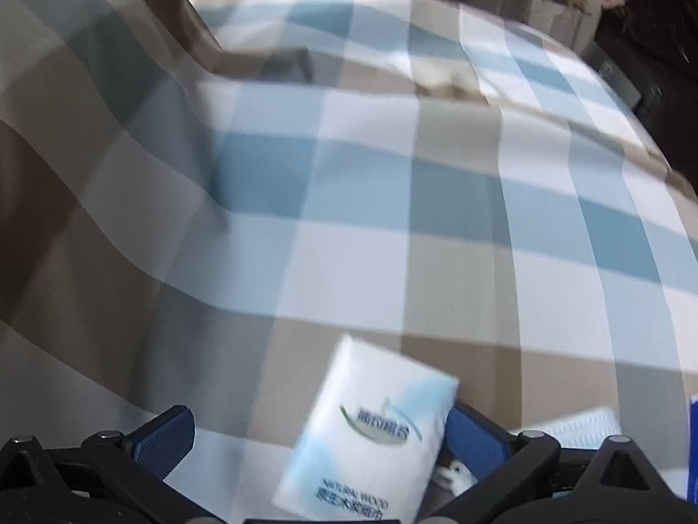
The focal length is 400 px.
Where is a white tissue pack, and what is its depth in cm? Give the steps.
Pixel: (370, 442)
Endpoints: (307, 418), (433, 469)
Span in the image = √((433 − 307)² + (469 − 418)²) = 136 px
Actual span ≈ 5.1 cm
Depth = focal length × actual span ÷ span in the image = 400 × 5.1 ÷ 136 = 15.0 cm
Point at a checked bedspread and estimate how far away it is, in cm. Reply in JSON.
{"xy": [426, 225], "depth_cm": 22.3}
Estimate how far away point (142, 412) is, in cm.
16.9
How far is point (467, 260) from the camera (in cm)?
21.1
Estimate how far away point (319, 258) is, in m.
0.215
